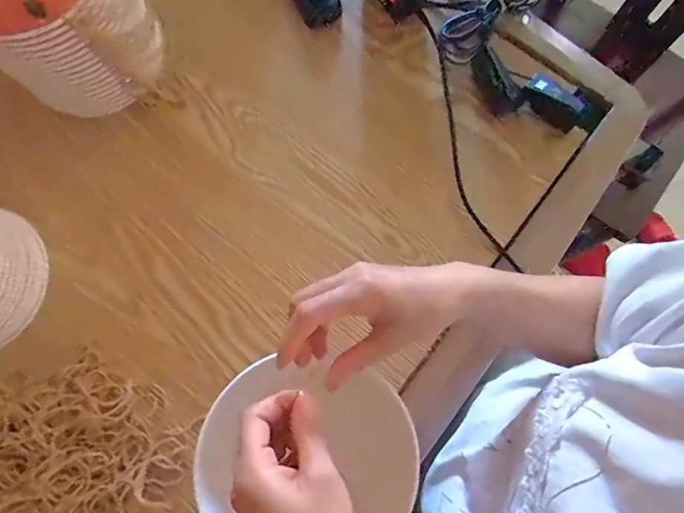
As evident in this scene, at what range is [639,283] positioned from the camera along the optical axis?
337 millimetres

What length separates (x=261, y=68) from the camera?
0.554 m

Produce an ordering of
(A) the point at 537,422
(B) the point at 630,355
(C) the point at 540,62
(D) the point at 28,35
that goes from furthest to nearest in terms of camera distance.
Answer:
(C) the point at 540,62 → (D) the point at 28,35 → (A) the point at 537,422 → (B) the point at 630,355

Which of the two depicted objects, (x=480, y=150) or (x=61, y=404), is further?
(x=480, y=150)

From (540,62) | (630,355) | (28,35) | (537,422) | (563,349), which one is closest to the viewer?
(630,355)

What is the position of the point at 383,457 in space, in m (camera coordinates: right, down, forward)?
(0.031, 0.148, 0.330)

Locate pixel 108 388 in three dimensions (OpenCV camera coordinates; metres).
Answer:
(-0.234, 0.133, 0.478)

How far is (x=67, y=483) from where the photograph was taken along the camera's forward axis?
44.5 cm

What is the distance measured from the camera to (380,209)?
51.4 centimetres

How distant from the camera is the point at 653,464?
226 mm

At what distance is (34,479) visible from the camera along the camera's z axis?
44.2cm

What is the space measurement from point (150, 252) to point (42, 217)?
135 mm

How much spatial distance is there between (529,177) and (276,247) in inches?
12.00

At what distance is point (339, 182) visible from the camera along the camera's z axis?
52.3 cm

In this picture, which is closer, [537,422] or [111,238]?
[537,422]

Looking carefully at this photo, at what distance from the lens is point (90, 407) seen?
467mm

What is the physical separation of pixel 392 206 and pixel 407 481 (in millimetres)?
289

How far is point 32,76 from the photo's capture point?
0.499m

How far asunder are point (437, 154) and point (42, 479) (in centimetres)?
50.6

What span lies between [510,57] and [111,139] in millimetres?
480

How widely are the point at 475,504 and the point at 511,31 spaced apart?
54.2 cm

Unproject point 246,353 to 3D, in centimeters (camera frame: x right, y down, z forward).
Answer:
(-9.9, 10.1, 48.3)
